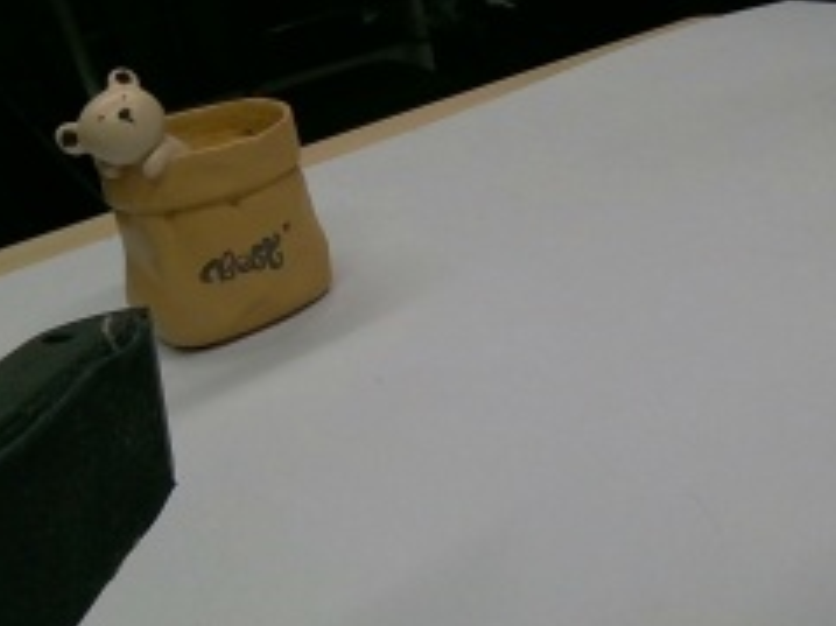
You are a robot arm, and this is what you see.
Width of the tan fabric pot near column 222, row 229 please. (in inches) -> It measures about 2.9 in.
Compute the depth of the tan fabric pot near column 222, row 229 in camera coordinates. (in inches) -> It's about 11.2 in away.
